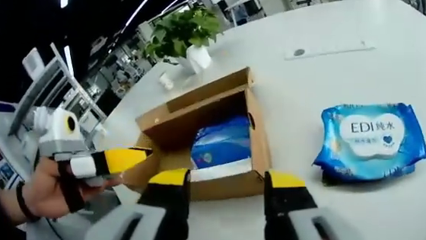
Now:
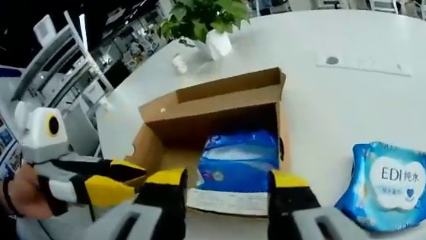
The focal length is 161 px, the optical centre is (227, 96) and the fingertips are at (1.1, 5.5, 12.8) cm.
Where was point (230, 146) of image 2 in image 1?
[214, 133]
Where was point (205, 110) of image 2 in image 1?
[190, 109]
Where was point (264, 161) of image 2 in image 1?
[242, 136]
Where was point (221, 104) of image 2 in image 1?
[203, 103]
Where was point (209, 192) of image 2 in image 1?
[201, 169]
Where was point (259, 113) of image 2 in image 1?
[233, 102]
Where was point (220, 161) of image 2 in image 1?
[208, 145]
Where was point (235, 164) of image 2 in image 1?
[220, 145]
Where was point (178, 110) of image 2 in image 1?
[169, 117]
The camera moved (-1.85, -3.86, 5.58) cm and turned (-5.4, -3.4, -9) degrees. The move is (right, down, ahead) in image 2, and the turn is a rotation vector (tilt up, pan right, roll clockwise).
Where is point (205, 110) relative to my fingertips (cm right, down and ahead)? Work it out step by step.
Same point in image 1: (190, 109)
Lens distortion: small
Without the rotation = (190, 109) rotated by (5.4, 3.4, 9) degrees = (200, 89)
Disparity in y = 89 - 110 = -21 px
Pixels from centre = 89 - 96 = -7 px
Depth = (focal length × move down - pixels from centre × move ahead) / disparity = (161 × (-3.86) - (-7) × 5.58) / (-21) = (-621.46 - (-39.06)) / (-21) = -582.4 / (-21) = 27.7 cm
Right of the camera = (x - centre x) × depth / focal length = (205 - 227) × 27.7 / 161 = -3.8 cm
Down from the camera = (y - centre y) × depth / focal length = (110 - 96) × 27.7 / 161 = 2.4 cm
From the fingertips = (right, down, depth) - fingertips = (-3.8, 2.4, 27.7) - (1.1, 5.5, 12.8) = (-4.9, -3.1, 14.9) cm
Between the fingers? no
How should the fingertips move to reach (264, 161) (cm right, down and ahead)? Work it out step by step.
Same point in image 1: (242, 136)
Lens distortion: too large to triangulate
Depth by eye ≈ 19.1 cm
Right of the camera ≈ 4.8 cm
Down from the camera ≈ 8.3 cm
From the fingertips = (right, down, depth) - fingertips = (4.8, 8.3, 19.1) - (1.1, 5.5, 12.8) = (3.7, 2.8, 6.3) cm
Between the fingers? no
